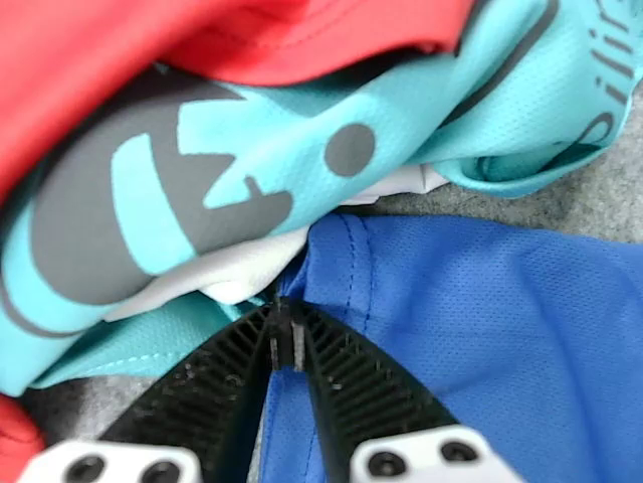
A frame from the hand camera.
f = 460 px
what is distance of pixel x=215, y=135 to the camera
84 mm, roughly.
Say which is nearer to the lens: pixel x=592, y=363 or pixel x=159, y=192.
Pixel x=159, y=192 is closer.
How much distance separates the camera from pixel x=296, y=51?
Approximately 85 mm.
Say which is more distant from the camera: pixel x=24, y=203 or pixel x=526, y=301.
That's pixel x=526, y=301.
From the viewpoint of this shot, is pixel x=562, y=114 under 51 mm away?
No.
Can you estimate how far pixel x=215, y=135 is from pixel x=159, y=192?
About 15 mm.
